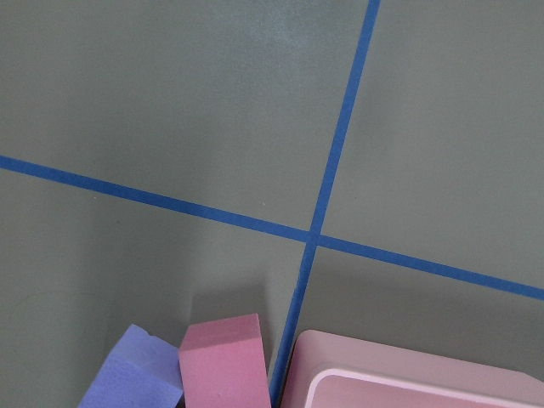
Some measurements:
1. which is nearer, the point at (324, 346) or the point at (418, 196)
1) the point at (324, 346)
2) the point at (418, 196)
1) the point at (324, 346)
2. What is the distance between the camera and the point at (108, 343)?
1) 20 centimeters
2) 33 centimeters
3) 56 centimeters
2) 33 centimeters
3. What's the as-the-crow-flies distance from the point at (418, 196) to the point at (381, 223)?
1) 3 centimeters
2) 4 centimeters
2) 4 centimeters
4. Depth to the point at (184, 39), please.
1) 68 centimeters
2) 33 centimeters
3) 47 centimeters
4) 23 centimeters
2) 33 centimeters
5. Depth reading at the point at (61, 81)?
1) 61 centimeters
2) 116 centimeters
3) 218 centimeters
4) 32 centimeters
4) 32 centimeters
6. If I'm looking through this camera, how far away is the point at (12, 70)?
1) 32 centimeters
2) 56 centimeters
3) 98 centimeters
1) 32 centimeters
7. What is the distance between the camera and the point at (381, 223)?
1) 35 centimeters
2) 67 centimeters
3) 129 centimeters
1) 35 centimeters
